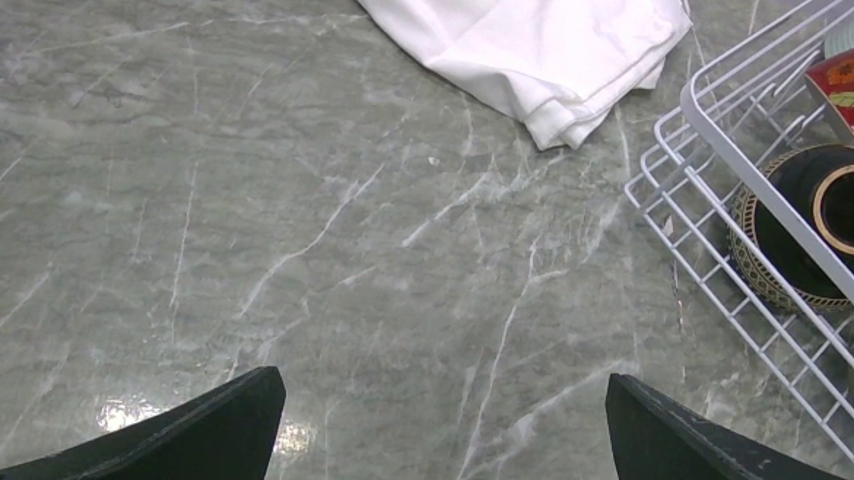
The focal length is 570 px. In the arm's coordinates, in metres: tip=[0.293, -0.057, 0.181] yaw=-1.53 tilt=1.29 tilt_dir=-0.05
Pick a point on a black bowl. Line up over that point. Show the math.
Black bowl: at (840, 225)
Where the gripper would land: (357, 466)
Offset right in the picture ≈ 0.252 m
Offset up in the picture ≈ 0.137 m
Picture right, in the arm's axes = (cos(yaw), sin(yaw)) = (cos(-1.53), sin(-1.53)) = (0.041, -0.999)
Picture up, in the arm's axes = (-sin(yaw), cos(yaw)) = (0.999, 0.041)
Move = offset right * picture right + offset up * picture up = 0.252 * (0.041, -0.999) + 0.137 * (0.999, 0.041) = (0.147, -0.246) m
Goal = tip + move = (0.293, -0.057) + (0.147, -0.246) = (0.440, -0.303) m
Length of the move = sqrt(0.147^2 + (-0.246)^2) = 0.287 m
Lined up to begin with (within 0.02 m)? 0.287 >= 0.02, so no
